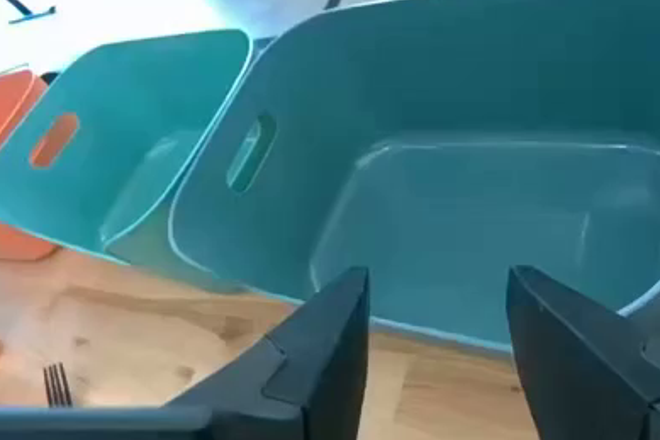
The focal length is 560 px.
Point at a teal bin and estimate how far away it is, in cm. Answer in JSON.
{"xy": [83, 172], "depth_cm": 54.0}
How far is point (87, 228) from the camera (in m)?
0.541
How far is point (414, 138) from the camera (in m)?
0.420
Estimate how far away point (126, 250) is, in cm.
33.9
